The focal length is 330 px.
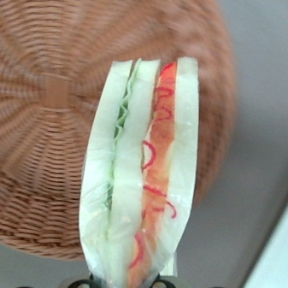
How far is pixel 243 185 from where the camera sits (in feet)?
1.026

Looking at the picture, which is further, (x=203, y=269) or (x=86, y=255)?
(x=203, y=269)

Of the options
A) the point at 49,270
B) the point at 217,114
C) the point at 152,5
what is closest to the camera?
the point at 217,114

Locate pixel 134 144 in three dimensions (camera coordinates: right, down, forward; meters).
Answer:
(-0.004, 0.000, 0.150)

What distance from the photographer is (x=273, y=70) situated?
280mm

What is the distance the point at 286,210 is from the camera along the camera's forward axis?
1.015 ft

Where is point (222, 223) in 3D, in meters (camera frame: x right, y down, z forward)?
(0.079, 0.080, 0.327)

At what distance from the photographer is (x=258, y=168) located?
305mm

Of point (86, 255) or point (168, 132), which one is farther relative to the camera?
point (168, 132)

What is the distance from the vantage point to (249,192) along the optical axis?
0.314 metres

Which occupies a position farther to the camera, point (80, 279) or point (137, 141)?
point (137, 141)

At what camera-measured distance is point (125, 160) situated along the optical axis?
14.5 centimetres

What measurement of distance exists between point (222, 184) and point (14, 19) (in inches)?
9.33

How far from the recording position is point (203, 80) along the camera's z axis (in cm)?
24.3

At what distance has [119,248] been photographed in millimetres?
127

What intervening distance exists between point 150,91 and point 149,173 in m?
0.047

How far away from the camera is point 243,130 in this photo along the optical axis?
0.978ft

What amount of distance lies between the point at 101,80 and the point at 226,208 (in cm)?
17.0

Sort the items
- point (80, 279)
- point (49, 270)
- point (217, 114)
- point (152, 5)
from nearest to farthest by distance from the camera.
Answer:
point (80, 279) → point (217, 114) → point (152, 5) → point (49, 270)

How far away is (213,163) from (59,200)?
0.550 feet

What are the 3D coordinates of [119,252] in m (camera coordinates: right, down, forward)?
(-0.009, 0.042, 0.126)

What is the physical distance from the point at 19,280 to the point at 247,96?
33.1 cm

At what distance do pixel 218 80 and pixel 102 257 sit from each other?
0.504 feet
